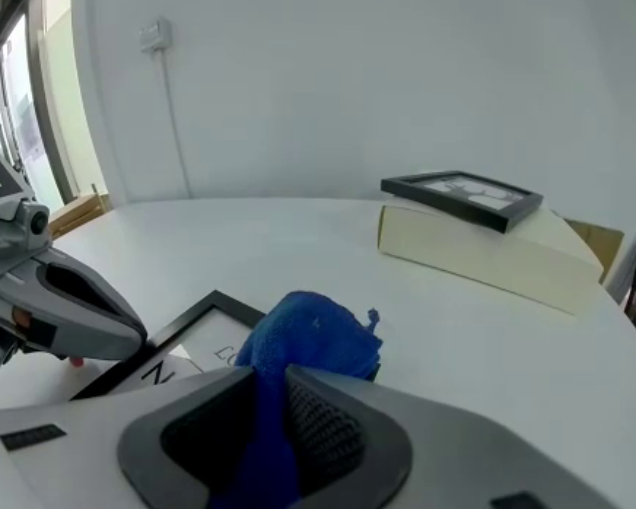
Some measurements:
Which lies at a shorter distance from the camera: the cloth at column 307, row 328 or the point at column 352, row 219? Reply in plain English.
It looks like the cloth at column 307, row 328 is nearer.

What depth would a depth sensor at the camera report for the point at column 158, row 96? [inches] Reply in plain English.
Its depth is about 17.5 inches.

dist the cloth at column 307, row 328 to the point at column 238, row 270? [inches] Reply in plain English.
That's roughly 5.9 inches.

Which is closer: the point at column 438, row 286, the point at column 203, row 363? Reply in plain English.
Pretty sure it's the point at column 203, row 363.

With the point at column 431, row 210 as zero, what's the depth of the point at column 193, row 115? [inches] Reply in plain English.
Roughly 10.0 inches farther from the camera.

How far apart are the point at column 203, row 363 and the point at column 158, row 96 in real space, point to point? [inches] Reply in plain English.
Around 28.4 inches.

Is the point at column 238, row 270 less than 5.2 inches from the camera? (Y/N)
N

